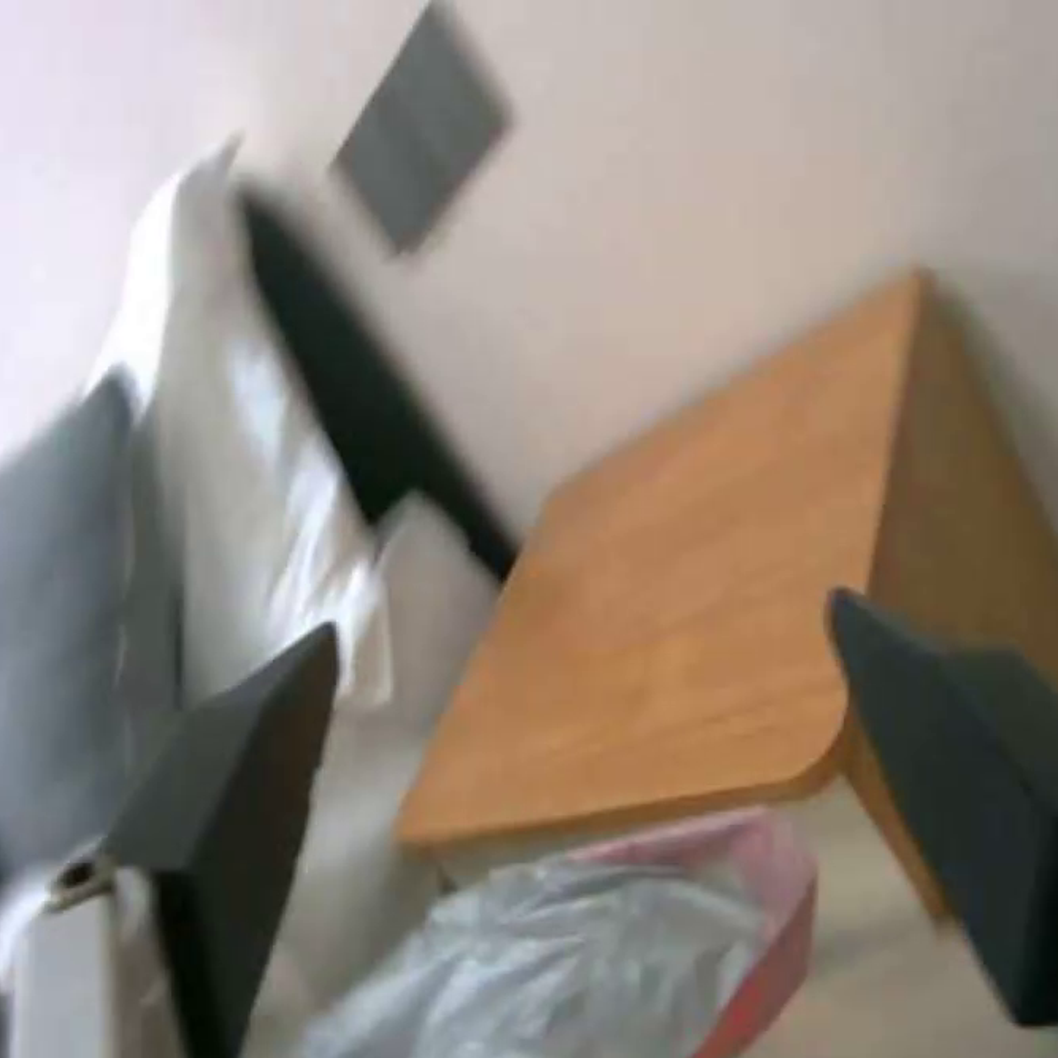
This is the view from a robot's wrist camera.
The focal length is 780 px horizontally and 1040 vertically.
Q: What is the length of the grey switch plate at its widest or tallest, whichever is longer?
A: about 16.0 centimetres
Q: Depth reading at the grey switch plate?
A: about 65.8 centimetres
